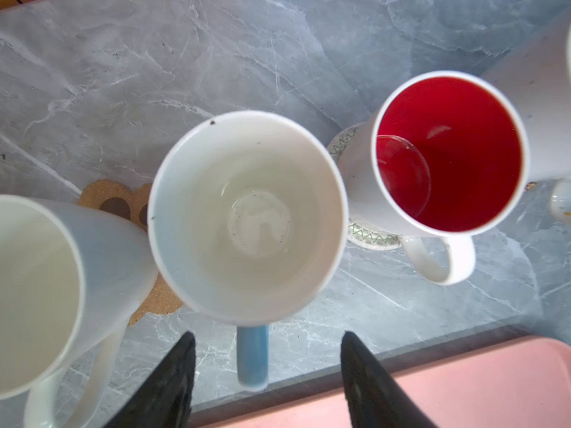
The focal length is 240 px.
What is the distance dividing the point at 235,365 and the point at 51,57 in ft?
1.045

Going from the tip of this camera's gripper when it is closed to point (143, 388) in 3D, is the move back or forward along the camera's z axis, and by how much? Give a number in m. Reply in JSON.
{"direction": "back", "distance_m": 0.029}

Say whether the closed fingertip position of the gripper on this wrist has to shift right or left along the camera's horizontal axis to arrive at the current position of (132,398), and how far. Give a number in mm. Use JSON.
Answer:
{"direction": "left", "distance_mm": 33}

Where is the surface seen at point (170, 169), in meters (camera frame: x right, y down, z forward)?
(-0.050, -0.018, 0.100)

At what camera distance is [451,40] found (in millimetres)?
236

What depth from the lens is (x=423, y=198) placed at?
20.8 cm

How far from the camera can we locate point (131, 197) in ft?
0.660

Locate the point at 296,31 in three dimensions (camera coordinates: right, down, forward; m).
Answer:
(0.009, -0.163, 0.228)

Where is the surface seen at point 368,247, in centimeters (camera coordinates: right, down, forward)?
(6.9, 2.6, 21.2)

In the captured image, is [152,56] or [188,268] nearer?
[188,268]

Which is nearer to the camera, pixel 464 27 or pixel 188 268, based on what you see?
pixel 188 268

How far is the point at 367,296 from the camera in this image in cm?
21.4

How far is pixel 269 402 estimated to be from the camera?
7.97 inches

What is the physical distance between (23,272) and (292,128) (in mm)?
176

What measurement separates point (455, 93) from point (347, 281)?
145 mm

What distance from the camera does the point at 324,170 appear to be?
0.350 feet

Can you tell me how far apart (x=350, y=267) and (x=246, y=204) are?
10.4 centimetres

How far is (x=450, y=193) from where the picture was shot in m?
0.182

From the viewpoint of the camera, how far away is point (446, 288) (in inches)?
8.61

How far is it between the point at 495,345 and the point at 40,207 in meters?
0.317

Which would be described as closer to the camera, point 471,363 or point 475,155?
point 475,155

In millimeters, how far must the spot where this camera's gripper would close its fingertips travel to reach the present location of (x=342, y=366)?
30

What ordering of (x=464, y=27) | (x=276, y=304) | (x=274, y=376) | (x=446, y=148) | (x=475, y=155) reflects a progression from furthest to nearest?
1. (x=464, y=27)
2. (x=274, y=376)
3. (x=446, y=148)
4. (x=475, y=155)
5. (x=276, y=304)

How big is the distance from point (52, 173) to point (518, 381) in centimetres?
43.3

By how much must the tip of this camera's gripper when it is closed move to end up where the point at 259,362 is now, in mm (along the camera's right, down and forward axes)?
(-4, 11, 11)

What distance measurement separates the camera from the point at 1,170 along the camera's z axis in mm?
202

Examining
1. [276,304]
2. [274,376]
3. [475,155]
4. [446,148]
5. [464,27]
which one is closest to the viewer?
[276,304]
